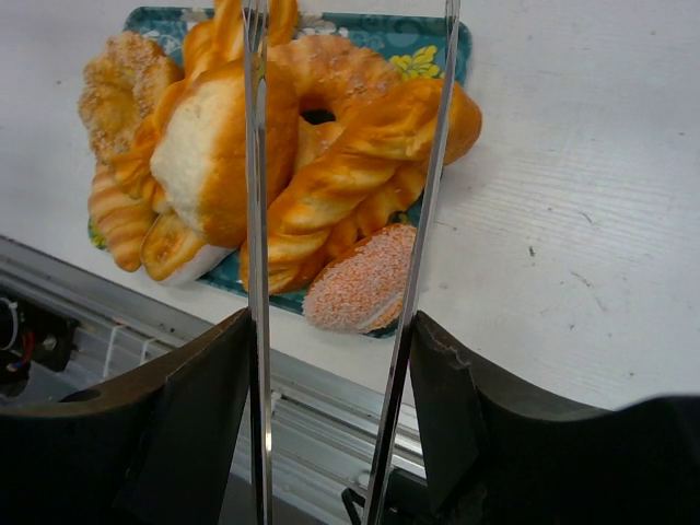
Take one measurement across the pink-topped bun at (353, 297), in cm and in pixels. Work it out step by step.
True size: about 7.3 cm
Opposite edges: (347, 331), (365, 239)
Apparent size = sqrt((365 - 347)^2 + (331 - 239)^2) = 94 px
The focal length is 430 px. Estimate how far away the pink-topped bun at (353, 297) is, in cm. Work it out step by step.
Distance from the camera = focal length * true size / apparent size = 430 * 7.3 / 94 = 33.4 cm
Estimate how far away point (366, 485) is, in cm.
38.2
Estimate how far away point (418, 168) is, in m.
0.293
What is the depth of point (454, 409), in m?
0.085
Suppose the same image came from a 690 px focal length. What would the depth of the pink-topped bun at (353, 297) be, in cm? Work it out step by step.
Distance from the camera = focal length * true size / apparent size = 690 * 7.3 / 94 = 53.6 cm
